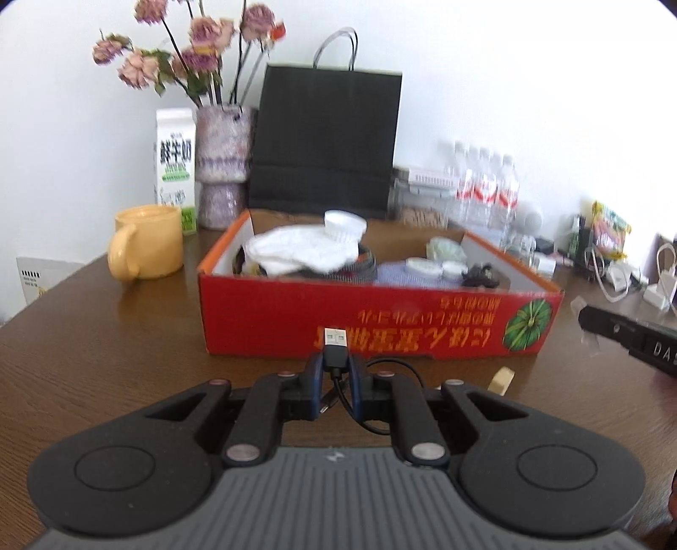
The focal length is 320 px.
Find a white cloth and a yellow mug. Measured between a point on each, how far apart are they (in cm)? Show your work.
White cloth: pixel (287, 249), depth: about 26.4 cm
Yellow mug: pixel (147, 243), depth: about 33.3 cm
Offset across the image: about 19.0 cm
Depth offset = 33.3 - 26.4 = 6.9 cm
Straight-line distance = sqrt(offset across the image^2 + depth offset^2) = sqrt(19.0^2 + 6.9^2) = 20.2 cm
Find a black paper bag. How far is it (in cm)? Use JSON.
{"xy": [323, 149], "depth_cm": 52.9}
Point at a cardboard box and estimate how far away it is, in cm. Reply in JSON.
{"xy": [250, 316], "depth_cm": 22.3}
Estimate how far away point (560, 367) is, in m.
0.262
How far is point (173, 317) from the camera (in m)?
0.283
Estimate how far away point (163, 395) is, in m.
0.189
